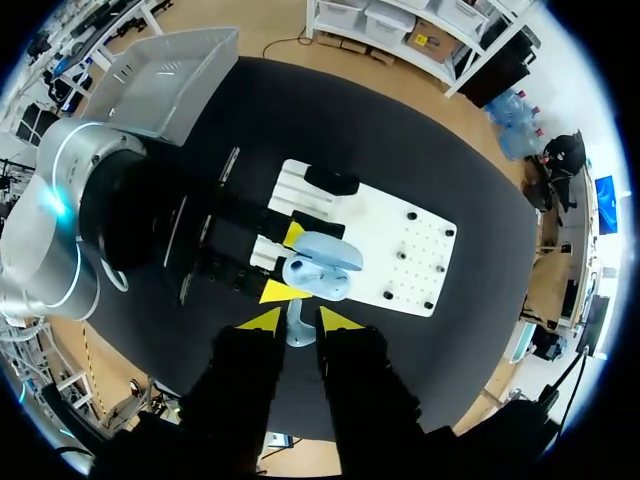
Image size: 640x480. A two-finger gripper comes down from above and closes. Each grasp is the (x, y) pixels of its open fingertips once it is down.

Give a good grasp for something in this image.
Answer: [[324, 201], [333, 168]]

